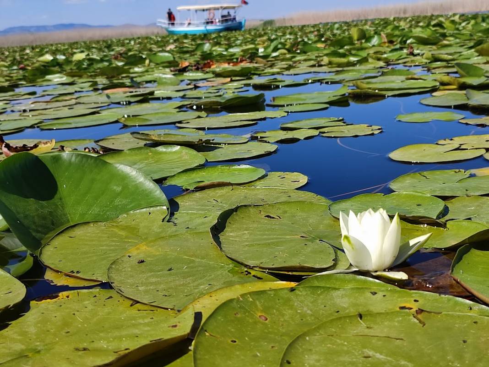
greater camera distance (the floating leaf at (391, 204), the green lily pad at (176, 270)):
the floating leaf
estimated width of the lotus flower at (375, 243):
7 cm
the lily flower petal at (391, 243) major axis length:
6 cm
